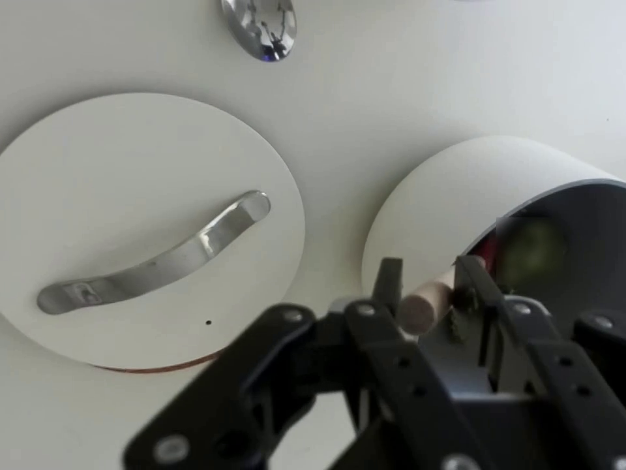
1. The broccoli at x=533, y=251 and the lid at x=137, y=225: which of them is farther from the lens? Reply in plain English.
Of the pair the broccoli at x=533, y=251 and the lid at x=137, y=225, the one farther out is the broccoli.
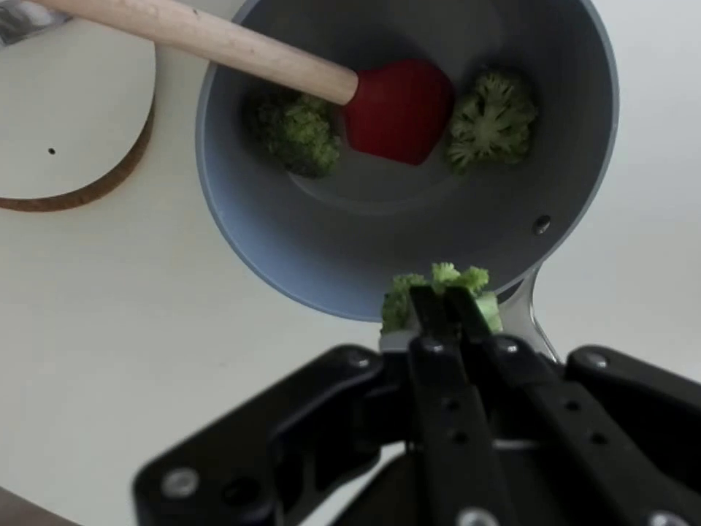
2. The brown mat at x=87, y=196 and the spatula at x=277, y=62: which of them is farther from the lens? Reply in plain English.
Of the pair the brown mat at x=87, y=196 and the spatula at x=277, y=62, the one farther out is the brown mat.
